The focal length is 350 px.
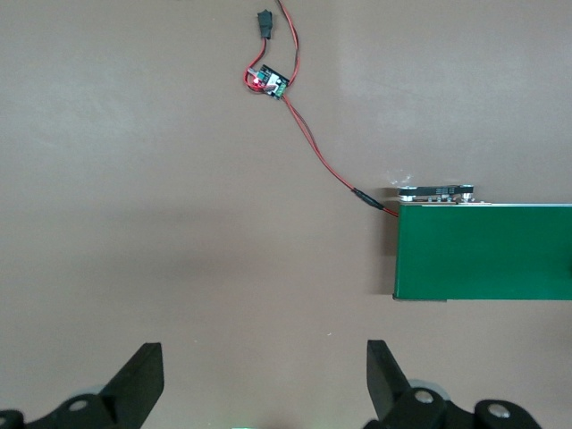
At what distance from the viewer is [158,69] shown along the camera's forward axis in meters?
0.554

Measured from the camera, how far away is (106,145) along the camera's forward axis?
58.2 centimetres

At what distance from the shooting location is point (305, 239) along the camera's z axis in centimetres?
60.0

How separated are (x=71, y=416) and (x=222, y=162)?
0.507 meters

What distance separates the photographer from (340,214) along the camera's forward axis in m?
0.589

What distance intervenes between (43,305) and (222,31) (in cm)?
58.8

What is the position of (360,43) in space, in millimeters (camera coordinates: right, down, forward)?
(111, -272, 535)

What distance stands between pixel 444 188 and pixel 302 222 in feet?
0.759

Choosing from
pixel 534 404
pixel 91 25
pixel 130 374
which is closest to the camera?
pixel 130 374

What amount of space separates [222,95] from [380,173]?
0.288 metres

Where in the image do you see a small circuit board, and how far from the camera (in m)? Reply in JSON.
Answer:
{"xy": [267, 83], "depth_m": 0.541}

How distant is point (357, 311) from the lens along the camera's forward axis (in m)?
0.623

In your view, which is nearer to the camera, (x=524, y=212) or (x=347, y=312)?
(x=524, y=212)

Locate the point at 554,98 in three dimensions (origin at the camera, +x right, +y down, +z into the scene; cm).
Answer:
(41.7, -18.8, 53.9)

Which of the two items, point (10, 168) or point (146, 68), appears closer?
point (146, 68)

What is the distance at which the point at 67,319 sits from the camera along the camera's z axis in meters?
0.649

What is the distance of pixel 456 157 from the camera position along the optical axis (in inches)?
22.18

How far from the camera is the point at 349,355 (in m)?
0.641
